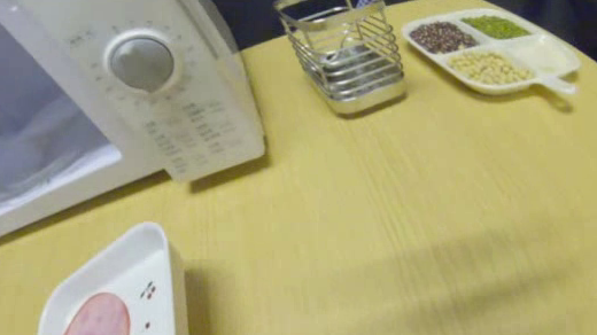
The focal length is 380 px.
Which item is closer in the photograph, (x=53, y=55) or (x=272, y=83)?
(x=53, y=55)

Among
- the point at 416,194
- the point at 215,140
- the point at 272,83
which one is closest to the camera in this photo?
the point at 416,194

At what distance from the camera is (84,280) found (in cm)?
20.5

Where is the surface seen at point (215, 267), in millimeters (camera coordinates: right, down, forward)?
(-54, 76, 234)

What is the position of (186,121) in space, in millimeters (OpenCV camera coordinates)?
(-77, -39, 252)

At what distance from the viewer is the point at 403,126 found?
286 millimetres

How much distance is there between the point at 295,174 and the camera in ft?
0.93

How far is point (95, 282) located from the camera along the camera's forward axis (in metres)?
0.21

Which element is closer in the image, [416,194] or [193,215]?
[416,194]

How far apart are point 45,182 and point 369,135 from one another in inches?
12.34

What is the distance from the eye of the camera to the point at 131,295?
188mm

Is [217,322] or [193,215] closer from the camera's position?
[217,322]

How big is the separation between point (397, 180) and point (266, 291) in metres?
0.12

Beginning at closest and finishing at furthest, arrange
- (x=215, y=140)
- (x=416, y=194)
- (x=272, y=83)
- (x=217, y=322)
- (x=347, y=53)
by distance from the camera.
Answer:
1. (x=217, y=322)
2. (x=416, y=194)
3. (x=215, y=140)
4. (x=347, y=53)
5. (x=272, y=83)

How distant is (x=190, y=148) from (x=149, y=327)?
0.16 metres

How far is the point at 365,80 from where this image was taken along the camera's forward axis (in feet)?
1.02

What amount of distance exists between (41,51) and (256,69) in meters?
0.27

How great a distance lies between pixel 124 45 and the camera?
0.19 m

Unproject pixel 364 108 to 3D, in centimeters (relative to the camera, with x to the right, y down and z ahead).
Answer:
(5.9, -5.7, 30.9)

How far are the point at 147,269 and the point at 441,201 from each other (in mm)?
191

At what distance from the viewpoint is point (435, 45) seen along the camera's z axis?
329 mm

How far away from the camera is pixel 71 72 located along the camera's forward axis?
8.47 inches

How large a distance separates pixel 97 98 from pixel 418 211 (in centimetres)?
23.8
